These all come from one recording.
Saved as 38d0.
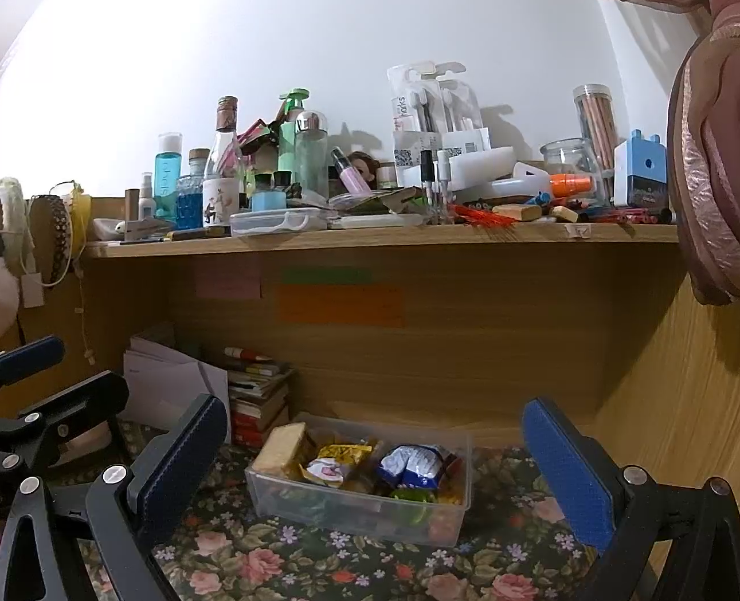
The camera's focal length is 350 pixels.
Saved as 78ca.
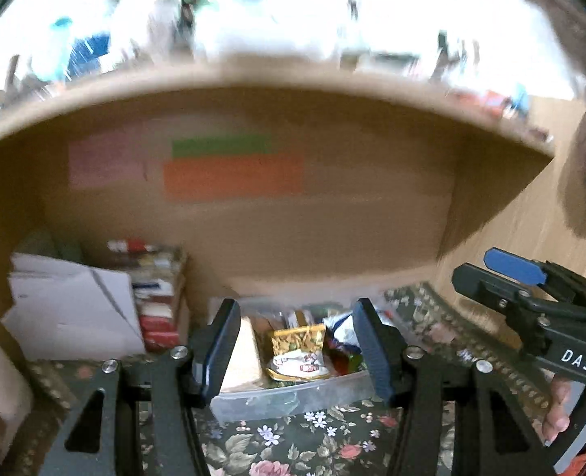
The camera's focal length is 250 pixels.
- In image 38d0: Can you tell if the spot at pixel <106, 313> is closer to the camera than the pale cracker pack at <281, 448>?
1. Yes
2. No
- 2
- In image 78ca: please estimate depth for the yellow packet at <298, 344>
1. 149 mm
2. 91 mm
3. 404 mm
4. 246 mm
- 4
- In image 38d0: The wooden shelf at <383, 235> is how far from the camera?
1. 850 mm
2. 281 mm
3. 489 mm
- 2
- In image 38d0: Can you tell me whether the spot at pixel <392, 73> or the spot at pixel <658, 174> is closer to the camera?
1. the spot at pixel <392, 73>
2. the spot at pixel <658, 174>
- 2
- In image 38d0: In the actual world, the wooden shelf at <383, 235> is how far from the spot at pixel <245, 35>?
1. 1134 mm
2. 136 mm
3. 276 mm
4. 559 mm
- 4
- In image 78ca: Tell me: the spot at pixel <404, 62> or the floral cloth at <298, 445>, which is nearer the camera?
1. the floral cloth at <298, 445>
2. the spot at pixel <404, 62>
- 2
